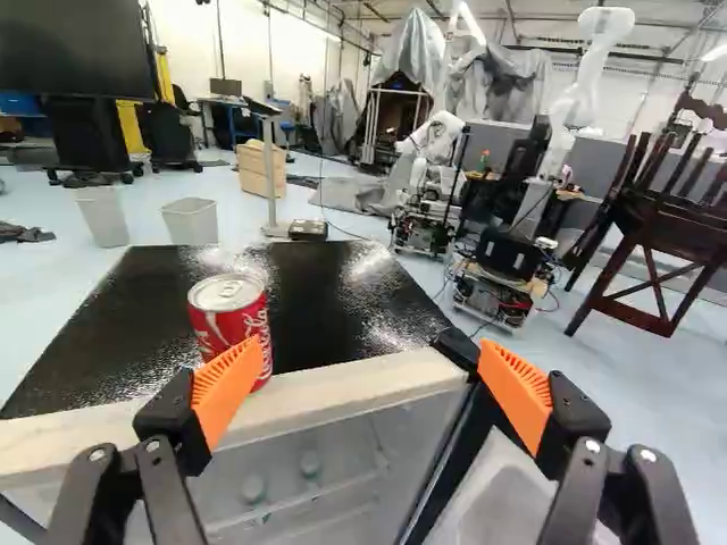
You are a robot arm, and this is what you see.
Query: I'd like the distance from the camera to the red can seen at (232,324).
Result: Approximately 26 centimetres.
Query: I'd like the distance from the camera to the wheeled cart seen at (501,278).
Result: Approximately 147 centimetres.
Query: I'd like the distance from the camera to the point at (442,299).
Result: Approximately 195 centimetres.
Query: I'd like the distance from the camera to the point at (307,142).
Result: Approximately 717 centimetres.
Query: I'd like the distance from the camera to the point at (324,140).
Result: Approximately 707 centimetres.
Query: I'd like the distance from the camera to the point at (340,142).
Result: Approximately 725 centimetres.
